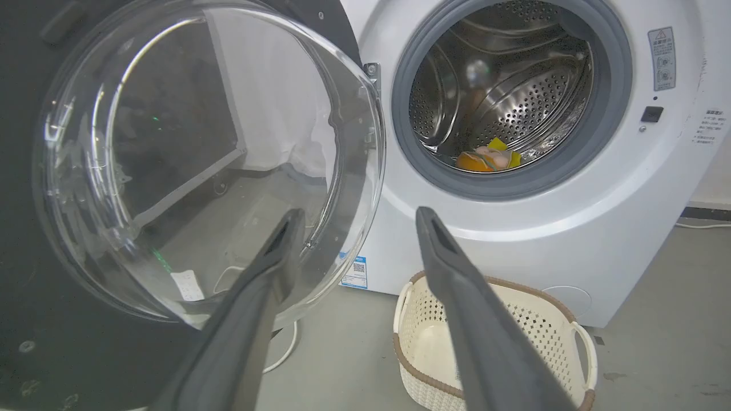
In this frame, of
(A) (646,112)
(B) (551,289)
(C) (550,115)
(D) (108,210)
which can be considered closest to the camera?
(D) (108,210)

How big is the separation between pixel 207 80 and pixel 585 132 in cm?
51.7

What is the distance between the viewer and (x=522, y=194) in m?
0.486

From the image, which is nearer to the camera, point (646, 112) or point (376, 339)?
point (646, 112)

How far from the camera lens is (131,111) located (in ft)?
0.592

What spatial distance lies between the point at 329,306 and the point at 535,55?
2.655 feet

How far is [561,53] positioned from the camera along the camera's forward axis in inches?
25.16

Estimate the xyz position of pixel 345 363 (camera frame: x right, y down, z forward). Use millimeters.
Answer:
(-36, 347, 580)

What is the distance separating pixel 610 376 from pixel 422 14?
75.0 cm

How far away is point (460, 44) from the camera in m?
0.696

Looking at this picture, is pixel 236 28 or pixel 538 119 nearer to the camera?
pixel 236 28

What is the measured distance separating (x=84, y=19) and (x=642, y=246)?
73.6cm

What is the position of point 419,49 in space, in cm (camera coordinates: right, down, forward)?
(8.5, -22.4, 40.9)

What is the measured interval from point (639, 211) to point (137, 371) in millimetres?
679

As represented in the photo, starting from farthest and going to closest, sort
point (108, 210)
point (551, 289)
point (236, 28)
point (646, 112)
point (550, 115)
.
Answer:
point (550, 115), point (551, 289), point (646, 112), point (236, 28), point (108, 210)

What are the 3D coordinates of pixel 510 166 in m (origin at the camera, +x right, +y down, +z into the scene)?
(0.353, -0.079, 0.654)

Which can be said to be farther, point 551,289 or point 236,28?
point 551,289

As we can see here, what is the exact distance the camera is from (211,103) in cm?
22.5

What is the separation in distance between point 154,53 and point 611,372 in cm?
85.4

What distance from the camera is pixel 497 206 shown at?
509 mm

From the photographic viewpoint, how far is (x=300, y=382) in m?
0.554

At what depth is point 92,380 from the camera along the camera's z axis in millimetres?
202

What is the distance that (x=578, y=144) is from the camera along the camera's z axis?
429mm
